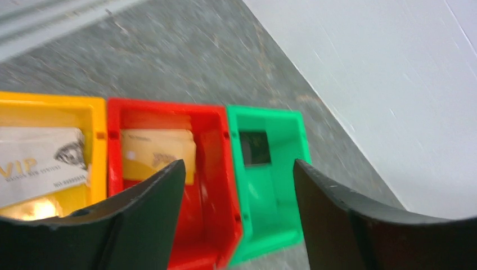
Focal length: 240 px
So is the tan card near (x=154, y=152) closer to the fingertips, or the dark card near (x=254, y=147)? The tan card is nearer.
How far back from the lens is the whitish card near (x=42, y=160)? 226 mm or so.
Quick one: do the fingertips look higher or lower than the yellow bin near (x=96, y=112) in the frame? In the frame, the fingertips appear lower than the yellow bin near (x=96, y=112).
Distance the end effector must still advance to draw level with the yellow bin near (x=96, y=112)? The yellow bin near (x=96, y=112): 67 mm.
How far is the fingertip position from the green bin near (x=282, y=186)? 226 mm from the fingertips.
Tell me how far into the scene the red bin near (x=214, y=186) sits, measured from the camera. The red bin near (x=214, y=186) sits about 281 mm away.
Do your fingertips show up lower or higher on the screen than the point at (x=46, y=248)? The fingertips are higher in the photo.
